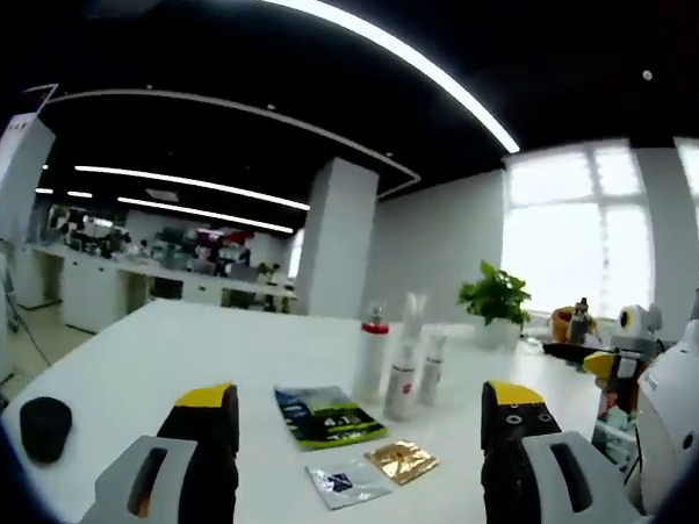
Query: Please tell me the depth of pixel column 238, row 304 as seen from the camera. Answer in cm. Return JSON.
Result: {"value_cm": 295.3}
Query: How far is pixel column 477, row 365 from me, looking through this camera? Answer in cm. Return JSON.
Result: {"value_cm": 61.9}
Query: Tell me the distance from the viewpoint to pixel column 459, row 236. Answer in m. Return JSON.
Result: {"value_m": 2.810}
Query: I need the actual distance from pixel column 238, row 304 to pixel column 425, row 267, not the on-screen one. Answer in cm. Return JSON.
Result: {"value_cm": 253.2}
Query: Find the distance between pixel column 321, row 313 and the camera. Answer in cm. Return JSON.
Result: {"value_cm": 298.9}
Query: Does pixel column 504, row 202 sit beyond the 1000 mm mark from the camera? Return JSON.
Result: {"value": true}
